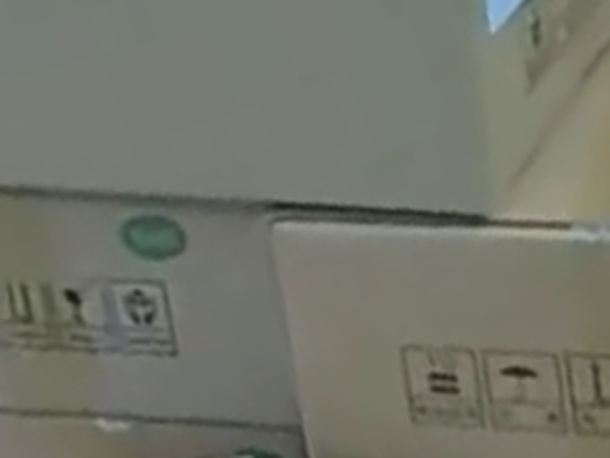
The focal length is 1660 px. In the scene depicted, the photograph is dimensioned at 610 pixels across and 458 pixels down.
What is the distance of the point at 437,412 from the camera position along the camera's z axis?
772 millimetres

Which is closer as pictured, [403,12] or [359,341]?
[403,12]

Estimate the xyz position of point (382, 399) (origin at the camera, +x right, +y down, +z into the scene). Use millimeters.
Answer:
(37, 80, 785)

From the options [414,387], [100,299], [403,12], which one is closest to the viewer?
[403,12]

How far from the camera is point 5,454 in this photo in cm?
93.9

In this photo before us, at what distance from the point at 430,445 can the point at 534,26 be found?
0.662 feet

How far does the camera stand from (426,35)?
69.9cm

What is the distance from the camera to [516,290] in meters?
0.72

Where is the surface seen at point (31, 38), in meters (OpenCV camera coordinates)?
(-0.124, -0.087, 0.763)

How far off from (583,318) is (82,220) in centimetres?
26.0

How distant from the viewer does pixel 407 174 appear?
770mm

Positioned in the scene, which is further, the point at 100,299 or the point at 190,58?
the point at 100,299

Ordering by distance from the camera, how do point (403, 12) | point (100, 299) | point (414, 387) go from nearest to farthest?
point (403, 12), point (414, 387), point (100, 299)

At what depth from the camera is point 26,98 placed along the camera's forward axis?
79.1 centimetres

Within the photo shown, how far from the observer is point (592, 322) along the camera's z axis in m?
0.72

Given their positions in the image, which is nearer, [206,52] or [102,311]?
[206,52]

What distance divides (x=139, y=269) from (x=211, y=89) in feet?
0.43

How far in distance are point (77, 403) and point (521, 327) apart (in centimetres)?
27.8

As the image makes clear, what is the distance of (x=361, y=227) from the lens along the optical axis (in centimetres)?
73.4

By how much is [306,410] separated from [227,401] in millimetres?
55

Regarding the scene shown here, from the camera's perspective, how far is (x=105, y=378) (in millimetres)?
887

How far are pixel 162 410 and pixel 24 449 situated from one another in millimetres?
98

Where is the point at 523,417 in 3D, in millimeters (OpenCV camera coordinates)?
(100, 86, 758)
